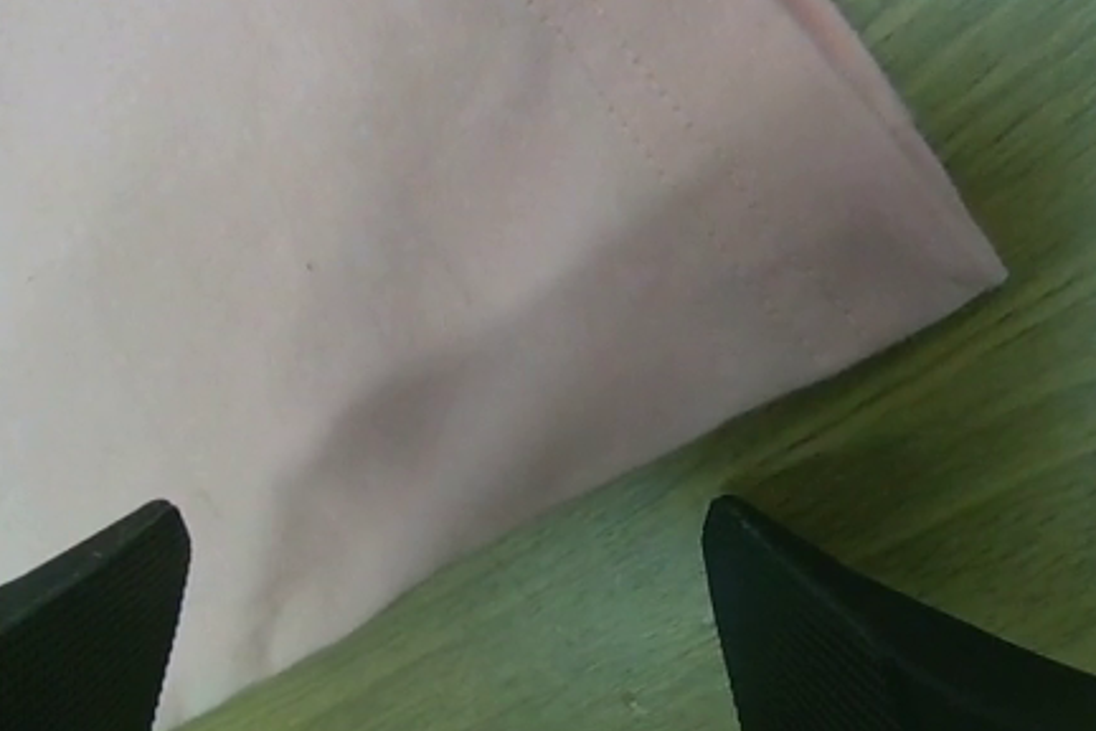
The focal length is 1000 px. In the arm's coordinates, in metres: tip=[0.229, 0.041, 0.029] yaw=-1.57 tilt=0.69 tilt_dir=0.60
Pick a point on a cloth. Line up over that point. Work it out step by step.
Cloth: pixel (336, 166)
Going straight down, the gripper lands at: (492, 480)
Gap right in the picture ≈ -0.026 m
Gap up in the picture ≈ 0.050 m
Picture right, in the arm's axes = (cos(yaw), sin(yaw)) = (cos(-1.57), sin(-1.57)) = (0.001, -1.000)
Picture up, in the arm's axes = (-sin(yaw), cos(yaw)) = (1.000, 0.001)
Move = gap right × picture right + gap up × picture up = -0.026 × (0.001, -1.000) + 0.050 × (1.000, 0.001) = (0.050, 0.026) m
Target = tip + move = (0.229, 0.041) + (0.050, 0.026) = (0.279, 0.067) m
Distance to move = √(0.050² + 0.026²) = 0.056 m
Lined up to begin with (within 0.02 m)? 0.056 ≥ 0.02, so no
